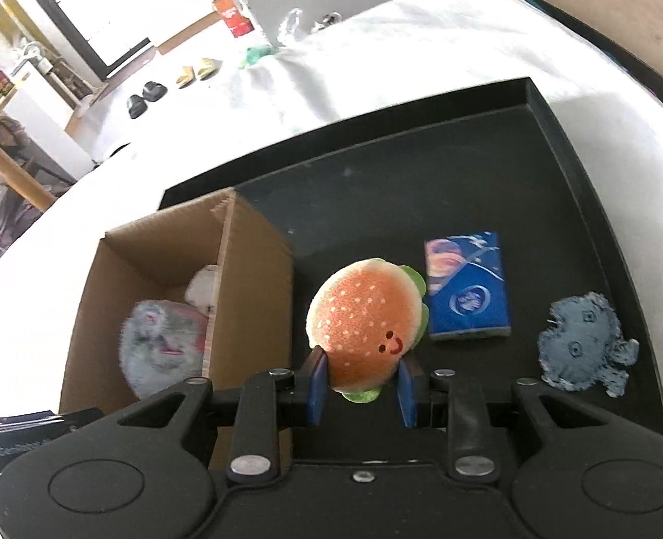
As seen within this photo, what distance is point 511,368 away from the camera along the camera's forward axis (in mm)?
206

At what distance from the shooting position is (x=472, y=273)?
0.223 m

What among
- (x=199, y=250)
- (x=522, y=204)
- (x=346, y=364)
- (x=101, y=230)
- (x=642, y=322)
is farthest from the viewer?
(x=101, y=230)

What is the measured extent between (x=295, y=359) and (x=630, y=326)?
0.224m

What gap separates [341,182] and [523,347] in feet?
0.664

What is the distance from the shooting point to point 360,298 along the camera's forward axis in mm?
128

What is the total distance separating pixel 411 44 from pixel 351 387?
1.376 ft

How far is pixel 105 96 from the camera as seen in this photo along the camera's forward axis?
87.13 inches

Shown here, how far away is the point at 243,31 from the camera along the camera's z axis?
64.38 inches

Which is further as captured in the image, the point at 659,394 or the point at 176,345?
the point at 176,345

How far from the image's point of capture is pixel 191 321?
24.8 cm

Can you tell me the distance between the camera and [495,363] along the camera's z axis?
8.35 inches

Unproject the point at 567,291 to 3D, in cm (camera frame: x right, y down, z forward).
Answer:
(15.2, 1.5, 21.2)

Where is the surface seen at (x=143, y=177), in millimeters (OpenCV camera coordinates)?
(-275, -131, 496)

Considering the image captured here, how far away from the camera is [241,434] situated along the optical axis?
0.068 m

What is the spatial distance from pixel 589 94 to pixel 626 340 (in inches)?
9.20

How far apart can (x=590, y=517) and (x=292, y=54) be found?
1.910 ft

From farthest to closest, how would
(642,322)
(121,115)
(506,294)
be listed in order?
(121,115)
(506,294)
(642,322)

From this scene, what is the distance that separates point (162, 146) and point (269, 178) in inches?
10.31

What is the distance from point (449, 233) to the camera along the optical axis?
0.868 ft

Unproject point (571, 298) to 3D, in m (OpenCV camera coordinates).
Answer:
(0.153, 0.019, 0.209)

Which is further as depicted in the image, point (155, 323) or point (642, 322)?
point (155, 323)
